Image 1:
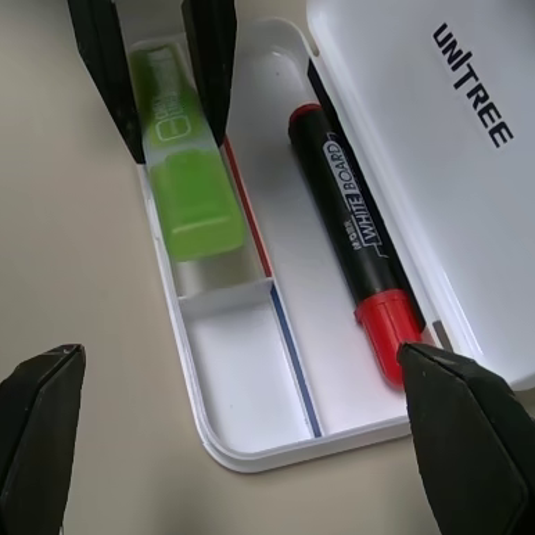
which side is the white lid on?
right

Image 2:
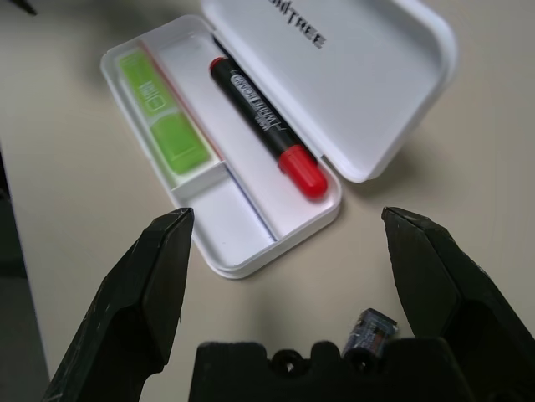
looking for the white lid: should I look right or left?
right

